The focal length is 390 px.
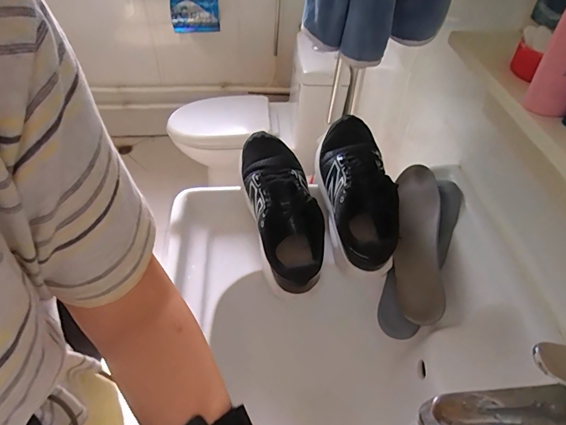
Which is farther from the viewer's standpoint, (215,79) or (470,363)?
(215,79)

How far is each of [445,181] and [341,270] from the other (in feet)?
0.757

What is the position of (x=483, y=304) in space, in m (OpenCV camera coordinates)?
(0.266, 0.122, 0.515)

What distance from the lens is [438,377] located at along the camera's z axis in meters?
0.498

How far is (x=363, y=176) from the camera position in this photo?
1.896 feet

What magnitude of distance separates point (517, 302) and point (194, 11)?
6.161 feet

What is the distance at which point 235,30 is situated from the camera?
6.881ft

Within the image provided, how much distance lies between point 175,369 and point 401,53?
1195 mm

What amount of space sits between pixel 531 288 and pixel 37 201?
1.705 feet

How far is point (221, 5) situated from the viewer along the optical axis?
2030mm

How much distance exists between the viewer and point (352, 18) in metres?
0.485

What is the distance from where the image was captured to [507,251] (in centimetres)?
53.0

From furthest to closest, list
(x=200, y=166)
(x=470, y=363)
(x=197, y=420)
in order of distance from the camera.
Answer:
(x=200, y=166) > (x=470, y=363) > (x=197, y=420)

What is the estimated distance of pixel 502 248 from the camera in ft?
1.758

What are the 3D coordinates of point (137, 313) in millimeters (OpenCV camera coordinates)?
(-115, 80, 308)

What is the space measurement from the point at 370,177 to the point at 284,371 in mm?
315

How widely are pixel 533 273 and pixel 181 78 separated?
83.45 inches

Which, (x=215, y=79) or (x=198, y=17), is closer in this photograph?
(x=198, y=17)

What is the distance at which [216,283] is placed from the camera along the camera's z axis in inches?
23.92

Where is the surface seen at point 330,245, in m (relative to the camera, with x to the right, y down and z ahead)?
(0.075, 0.051, 0.608)

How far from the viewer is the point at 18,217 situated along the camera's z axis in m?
0.213

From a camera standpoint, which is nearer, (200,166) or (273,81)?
(200,166)

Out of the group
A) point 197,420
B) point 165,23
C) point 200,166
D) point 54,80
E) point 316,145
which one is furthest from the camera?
point 165,23
